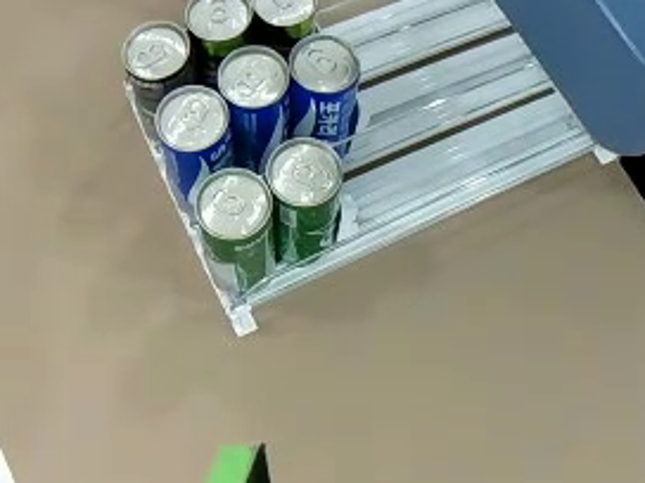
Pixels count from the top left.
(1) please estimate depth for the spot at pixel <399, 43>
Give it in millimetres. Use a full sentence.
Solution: Looking through the camera, the spot at pixel <399, 43> is about 781 mm away.
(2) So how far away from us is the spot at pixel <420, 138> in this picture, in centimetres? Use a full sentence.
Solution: The spot at pixel <420, 138> lies at roughly 74.5 cm from the camera.
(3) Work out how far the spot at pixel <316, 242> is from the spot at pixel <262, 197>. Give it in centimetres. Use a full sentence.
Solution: Going straight from the spot at pixel <316, 242> to the spot at pixel <262, 197> covers 8.9 cm.
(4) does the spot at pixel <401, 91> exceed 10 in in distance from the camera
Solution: Yes
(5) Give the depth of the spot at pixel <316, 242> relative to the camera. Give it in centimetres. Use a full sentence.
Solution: The estimated depth of the spot at pixel <316, 242> from the camera is 64.8 cm.
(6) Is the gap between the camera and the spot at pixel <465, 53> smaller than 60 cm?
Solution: No
